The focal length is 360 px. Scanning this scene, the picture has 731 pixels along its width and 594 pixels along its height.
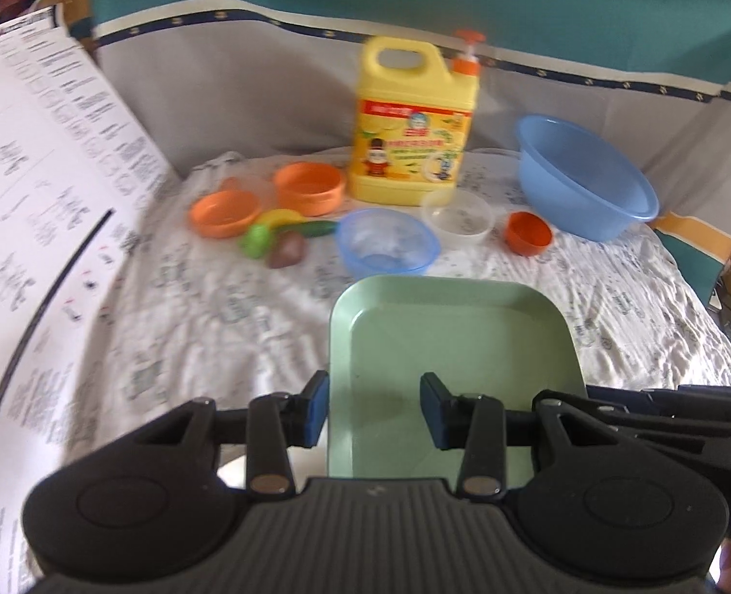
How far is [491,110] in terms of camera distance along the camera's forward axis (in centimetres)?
55.1

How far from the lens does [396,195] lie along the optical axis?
48.0cm

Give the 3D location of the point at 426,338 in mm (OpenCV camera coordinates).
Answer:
(32, 21, 185)

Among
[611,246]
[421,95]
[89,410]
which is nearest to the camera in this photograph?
[89,410]

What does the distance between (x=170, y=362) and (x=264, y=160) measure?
1.218 feet

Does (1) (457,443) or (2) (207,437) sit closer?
(2) (207,437)

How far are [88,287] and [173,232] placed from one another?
13.4 centimetres

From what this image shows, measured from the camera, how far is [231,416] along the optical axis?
0.09 metres

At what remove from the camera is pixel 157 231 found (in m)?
0.43

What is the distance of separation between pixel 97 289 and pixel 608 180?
0.83 m

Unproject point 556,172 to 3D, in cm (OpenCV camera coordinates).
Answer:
(25.6, -16.9, 41.8)

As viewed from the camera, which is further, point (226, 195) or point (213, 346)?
point (226, 195)

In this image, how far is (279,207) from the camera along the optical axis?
17.94 inches

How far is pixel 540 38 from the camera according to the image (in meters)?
0.42

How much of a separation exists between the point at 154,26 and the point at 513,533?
0.72 meters

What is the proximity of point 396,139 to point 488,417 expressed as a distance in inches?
15.88

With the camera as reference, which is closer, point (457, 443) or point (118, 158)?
point (457, 443)

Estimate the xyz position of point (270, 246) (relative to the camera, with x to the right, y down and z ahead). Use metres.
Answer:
(-0.107, -0.057, 0.396)

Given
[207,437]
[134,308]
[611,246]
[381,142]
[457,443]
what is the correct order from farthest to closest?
[611,246] → [381,142] → [134,308] → [457,443] → [207,437]

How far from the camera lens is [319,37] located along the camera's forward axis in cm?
46.6

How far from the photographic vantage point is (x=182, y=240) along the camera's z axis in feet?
1.33

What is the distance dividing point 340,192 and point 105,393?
360mm

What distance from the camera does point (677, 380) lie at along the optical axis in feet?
1.02
